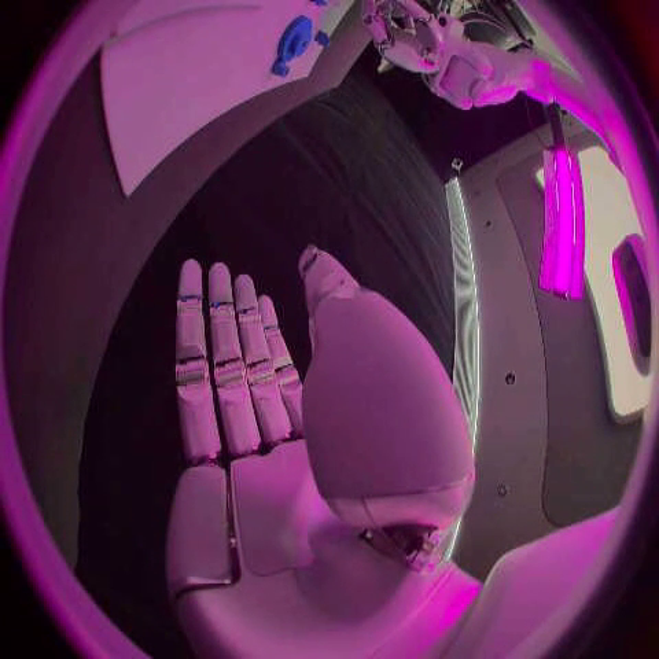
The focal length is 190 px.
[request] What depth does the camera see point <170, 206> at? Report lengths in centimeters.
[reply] Its depth is about 16.5 centimetres.
